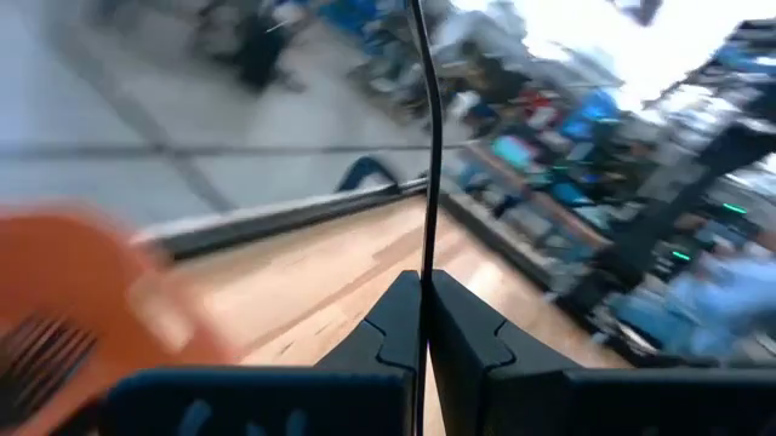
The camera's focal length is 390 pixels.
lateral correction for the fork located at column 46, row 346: Left.
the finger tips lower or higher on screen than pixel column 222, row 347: Higher.
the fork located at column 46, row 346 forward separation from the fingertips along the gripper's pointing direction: 8 cm.
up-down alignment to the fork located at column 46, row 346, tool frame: Down 8 cm.
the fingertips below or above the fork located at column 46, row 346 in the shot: Above.
